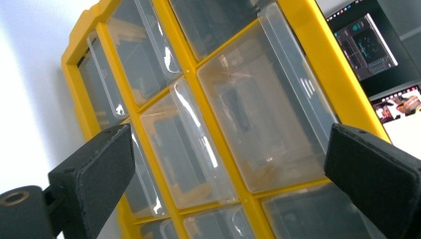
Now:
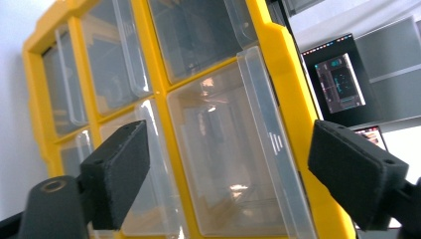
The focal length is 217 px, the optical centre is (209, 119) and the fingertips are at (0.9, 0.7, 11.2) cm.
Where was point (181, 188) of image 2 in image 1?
[224, 156]
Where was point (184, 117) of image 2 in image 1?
[215, 91]
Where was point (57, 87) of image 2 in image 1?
[95, 90]
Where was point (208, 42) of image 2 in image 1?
[222, 21]
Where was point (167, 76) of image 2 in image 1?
[193, 54]
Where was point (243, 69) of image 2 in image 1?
[266, 27]
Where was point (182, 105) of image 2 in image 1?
[211, 79]
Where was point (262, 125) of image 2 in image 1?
[292, 73]
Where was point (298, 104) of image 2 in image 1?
[324, 48]
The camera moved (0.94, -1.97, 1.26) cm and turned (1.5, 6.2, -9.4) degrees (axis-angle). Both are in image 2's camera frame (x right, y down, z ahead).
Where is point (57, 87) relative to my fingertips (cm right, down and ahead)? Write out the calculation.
In image 1: (95, 90)
Lens distortion: small
Without the rotation = (95, 90) rotated by (-1.5, -6.2, 9.4) degrees = (70, 73)
Shift in y = 73 - 87 = -14 px
Pixels from centre = 73 - 119 = -46 px
Depth = (focal length * move down - pixels from centre * move ahead) / shift = (217 * (-1.97) - (-46) * 1.26) / (-14) = (-427.49 - (-57.96)) / (-14) = -369.53 / (-14) = 26.4 cm
Right of the camera ~ -18.8 cm
Down from the camera ~ -4.0 cm
From the fingertips = (right, down, depth) - fingertips = (-18.8, -4.0, 26.4) - (0.9, 0.7, 11.2) = (-19.7, -4.7, 15.2) cm
Would closing now pinch that exact spot? no
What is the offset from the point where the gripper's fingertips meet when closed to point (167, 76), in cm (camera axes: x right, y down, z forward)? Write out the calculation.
In image 1: (193, 54)
Lens distortion: small
Without the rotation = (193, 54) rotated by (-1.5, -6.2, 9.4) degrees = (180, 56)
Shift in y = 56 - 76 = -20 px
Pixels from centre = 56 - 119 = -63 px
Depth = (focal length * move down - pixels from centre * move ahead) / shift = (217 * (-1.97) - (-63) * 1.26) / (-20) = (-427.49 - (-79.38)) / (-20) = -348.11 / (-20) = 17.4 cm
Right of the camera = (x - centre x) * depth / focal length = (167 - 209) * 17.4 / 217 = -3.4 cm
Down from the camera = (y - centre y) * depth / focal length = (76 - 119) * 17.4 / 217 = -3.4 cm
From the fingertips = (right, down, depth) - fingertips = (-3.4, -3.4, 17.4) - (0.9, 0.7, 11.2) = (-4.3, -4.1, 6.2) cm
Would closing now pinch that exact spot? no
